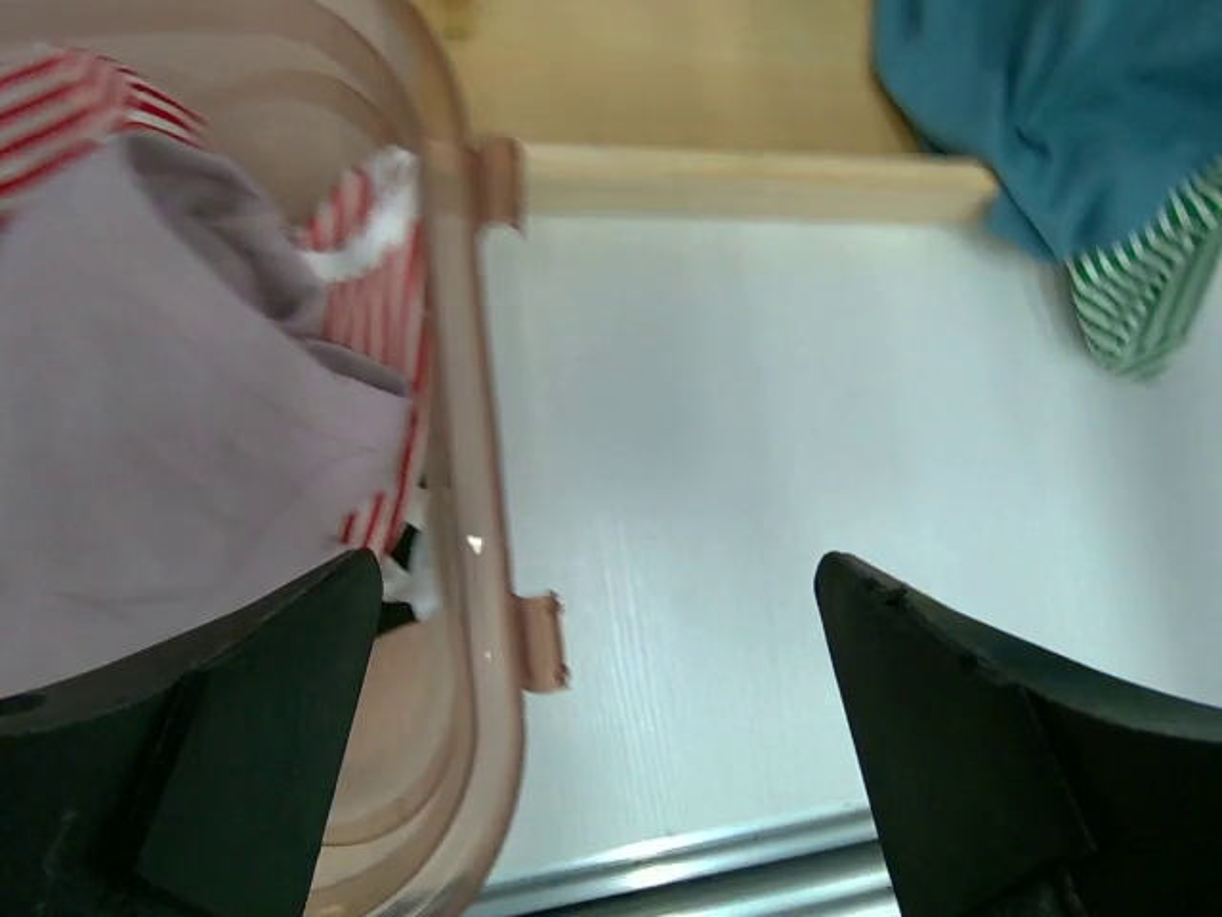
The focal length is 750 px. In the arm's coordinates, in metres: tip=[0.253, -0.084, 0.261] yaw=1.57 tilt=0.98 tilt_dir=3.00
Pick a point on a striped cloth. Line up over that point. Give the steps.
Striped cloth: at (1138, 287)
Spot straight below the gripper: (509, 544)
Gap right in the image ≈ 0.366 m
Gap up in the image ≈ 0.158 m
Image right, in the arm's axes = (cos(yaw), sin(yaw)) = (cos(1.57), sin(1.57)) = (0.001, 1.000)
Image up, in the arm's axes = (-sin(yaw), cos(yaw)) = (-1.000, 0.001)
Move = gap right · image right + gap up · image up = 0.366 · (0.001, 1.000) + 0.158 · (-1.000, 0.001) = (-0.158, 0.366) m
New position = tip + move = (0.253, -0.084) + (-0.158, 0.366) = (0.095, 0.282) m
Length of the move = √((-0.158)² + 0.366²) = 0.399 m
Lined up before the move (within 0.02 m)? 0.399 ≥ 0.02, so no
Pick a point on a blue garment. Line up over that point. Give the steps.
Blue garment: at (1089, 100)
Spot straight below the gripper: (509, 544)
Gap right in the image ≈ 0.298 m
Gap up in the image ≈ 0.243 m
Image right, in the arm's axes = (cos(yaw), sin(yaw)) = (cos(1.57), sin(1.57)) = (0.001, 1.000)
Image up, in the arm's axes = (-sin(yaw), cos(yaw)) = (-1.000, 0.001)
Move = gap right · image right + gap up · image up = 0.298 · (0.001, 1.000) + 0.243 · (-1.000, 0.001) = (-0.243, 0.298) m
New position = tip + move = (0.253, -0.084) + (-0.243, 0.298) = (0.010, 0.214) m
Length of the move = √((-0.243)² + 0.298²) = 0.385 m
Lined up before the move (within 0.02 m)? 0.385 ≥ 0.02, so no
